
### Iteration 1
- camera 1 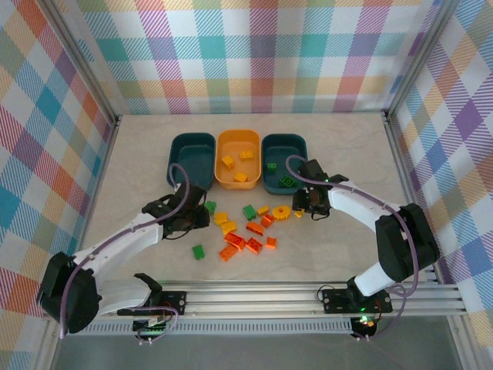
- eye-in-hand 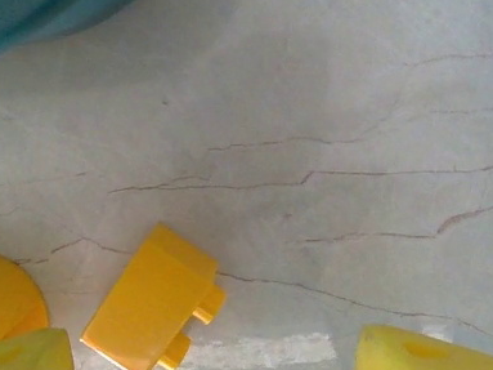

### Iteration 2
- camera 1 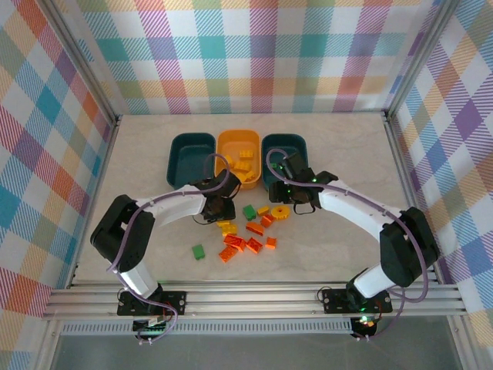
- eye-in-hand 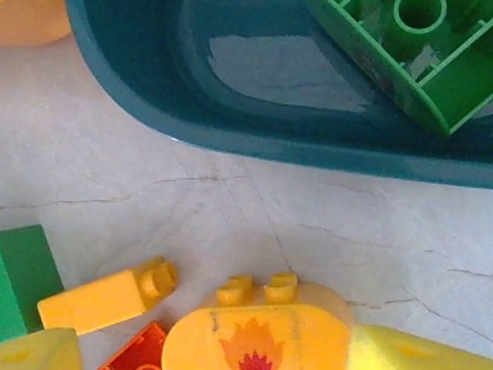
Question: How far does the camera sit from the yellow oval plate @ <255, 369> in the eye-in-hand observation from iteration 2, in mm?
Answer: That's 160 mm.

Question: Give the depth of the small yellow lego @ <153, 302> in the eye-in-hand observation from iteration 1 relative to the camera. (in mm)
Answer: Looks like 119 mm.

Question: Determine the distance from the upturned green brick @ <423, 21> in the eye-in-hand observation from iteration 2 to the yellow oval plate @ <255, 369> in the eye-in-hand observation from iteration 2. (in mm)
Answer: My estimate is 115 mm.

